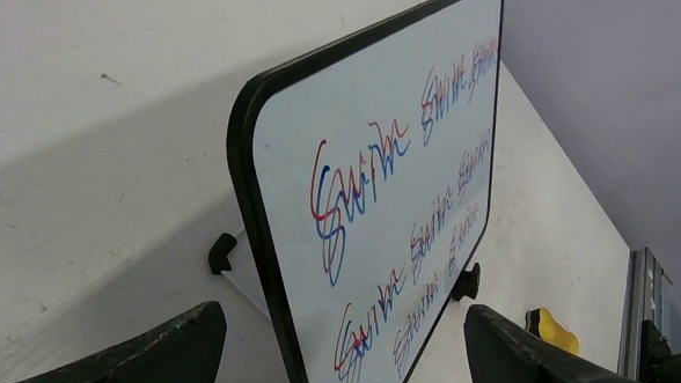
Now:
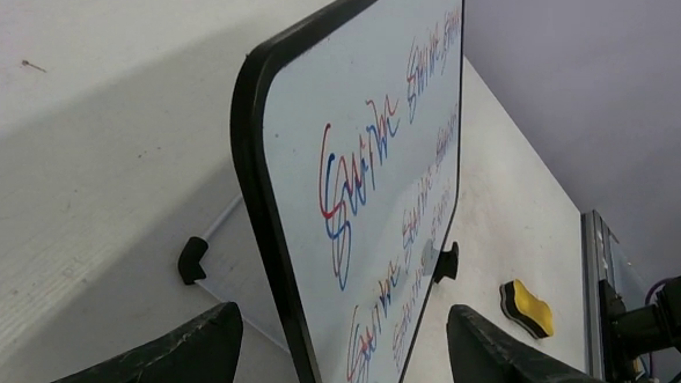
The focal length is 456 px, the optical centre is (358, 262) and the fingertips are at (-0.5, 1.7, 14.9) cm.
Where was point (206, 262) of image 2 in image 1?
[234, 256]
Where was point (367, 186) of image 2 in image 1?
[367, 198]
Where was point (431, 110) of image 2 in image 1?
[453, 135]
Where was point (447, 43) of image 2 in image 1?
[477, 74]
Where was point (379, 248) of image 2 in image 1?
[379, 255]
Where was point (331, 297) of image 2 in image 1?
[319, 290]
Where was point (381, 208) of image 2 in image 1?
[384, 219]
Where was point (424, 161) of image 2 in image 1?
[442, 182]
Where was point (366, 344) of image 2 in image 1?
[359, 341]
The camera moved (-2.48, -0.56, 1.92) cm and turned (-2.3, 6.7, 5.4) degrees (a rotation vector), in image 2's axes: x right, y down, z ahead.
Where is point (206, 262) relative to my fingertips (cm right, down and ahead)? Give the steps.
In image 1: (234, 256)
Lens distortion: small
With the camera's turn undone = (234, 256) rotated by (2.3, -6.7, -5.4) degrees = (174, 252)
Disparity in x = 174 - 206 = -32 px
Pixels from centre = 174 - 358 = -184 px
Depth = (focal length * move right - pixels from centre * move ahead) / disparity = (456 * (-2.48) - (-184) * 1.92) / (-32) = (-1130.88 - (-353.28)) / (-32) = -777.6 / (-32) = 24.3 cm
Right of the camera = (x - centre x) * depth / focal length = (206 - 358) * 24.3 / 456 = -8.1 cm
Down from the camera = (y - centre y) * depth / focal length = (262 - 262) * 24.3 / 456 = 0.0 cm
Offset = (right, down, depth) - fingertips = (-8.1, 0.0, 24.3) - (-0.5, 1.7, 14.9) = (-7.6, -1.7, 9.4) cm
Between the fingers? no
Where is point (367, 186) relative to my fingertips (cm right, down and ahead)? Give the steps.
In image 1: (367, 198)
Lens distortion: small
With the camera's turn undone = (367, 198) rotated by (2.3, -6.7, -5.4) degrees = (306, 181)
Disparity in x = 306 - 367 = -61 px
Pixels from centre = 306 - 358 = -52 px
Depth = (focal length * move right - pixels from centre * move ahead) / disparity = (456 * (-2.48) - (-52) * 1.92) / (-61) = (-1130.88 - (-99.84)) / (-61) = -1031.04 / (-61) = 16.9 cm
Right of the camera = (x - centre x) * depth / focal length = (367 - 358) * 16.9 / 456 = 0.3 cm
Down from the camera = (y - centre y) * depth / focal length = (186 - 262) * 16.9 / 456 = -2.8 cm
Offset = (right, down, depth) - fingertips = (0.3, -2.8, 16.9) - (-0.5, 1.7, 14.9) = (0.8, -4.5, 2.0) cm
Between the fingers? no
